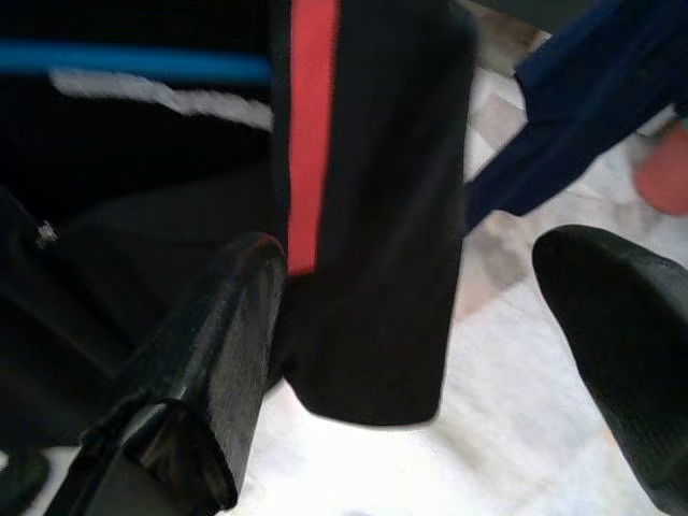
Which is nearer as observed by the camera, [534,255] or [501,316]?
[534,255]

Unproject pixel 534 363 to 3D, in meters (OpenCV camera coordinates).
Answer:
(0.398, 0.238, 0.918)

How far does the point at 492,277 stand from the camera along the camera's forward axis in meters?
1.00

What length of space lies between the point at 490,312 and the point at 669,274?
930 mm

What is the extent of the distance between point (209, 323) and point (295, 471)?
28.98 inches

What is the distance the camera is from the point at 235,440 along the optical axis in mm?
67

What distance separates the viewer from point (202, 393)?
0.189 ft

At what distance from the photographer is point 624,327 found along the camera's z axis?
0.233ft

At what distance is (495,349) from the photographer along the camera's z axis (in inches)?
35.84

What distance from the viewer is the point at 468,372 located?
0.87 metres

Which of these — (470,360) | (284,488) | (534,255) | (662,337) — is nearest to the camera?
(662,337)

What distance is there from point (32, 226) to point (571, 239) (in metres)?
0.22

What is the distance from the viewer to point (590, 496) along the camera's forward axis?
0.81 metres

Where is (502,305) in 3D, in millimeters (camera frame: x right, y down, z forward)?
(347, 121, 968)

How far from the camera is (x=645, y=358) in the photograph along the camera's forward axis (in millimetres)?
66

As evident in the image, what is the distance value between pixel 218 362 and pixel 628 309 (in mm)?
66

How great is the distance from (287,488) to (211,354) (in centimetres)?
73.5

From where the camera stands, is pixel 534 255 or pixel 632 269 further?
pixel 534 255

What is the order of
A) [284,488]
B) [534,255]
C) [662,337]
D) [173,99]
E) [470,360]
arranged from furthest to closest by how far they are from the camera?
[470,360] > [284,488] > [173,99] > [534,255] > [662,337]

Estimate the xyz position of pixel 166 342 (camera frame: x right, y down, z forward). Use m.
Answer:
(-0.026, 0.013, 0.063)

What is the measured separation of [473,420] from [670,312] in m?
0.85

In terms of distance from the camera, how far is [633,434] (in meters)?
0.07

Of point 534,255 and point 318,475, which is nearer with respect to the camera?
point 534,255
